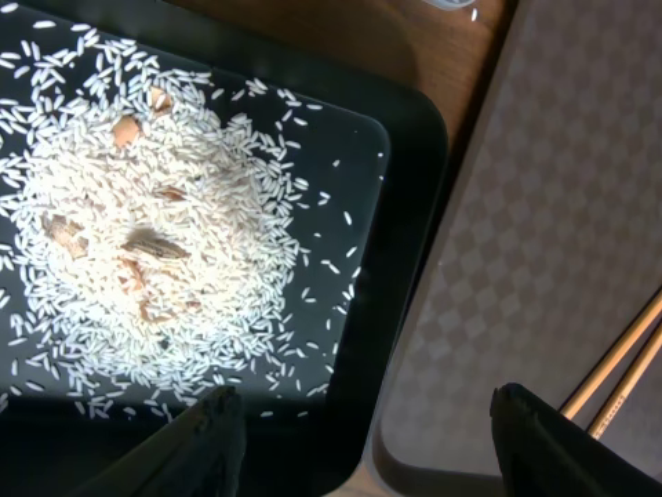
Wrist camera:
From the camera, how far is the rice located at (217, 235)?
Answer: It's 0.205 m away.
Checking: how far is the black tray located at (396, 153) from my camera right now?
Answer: 0.217 m, roughly.
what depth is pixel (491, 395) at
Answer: 0.267 m or so.
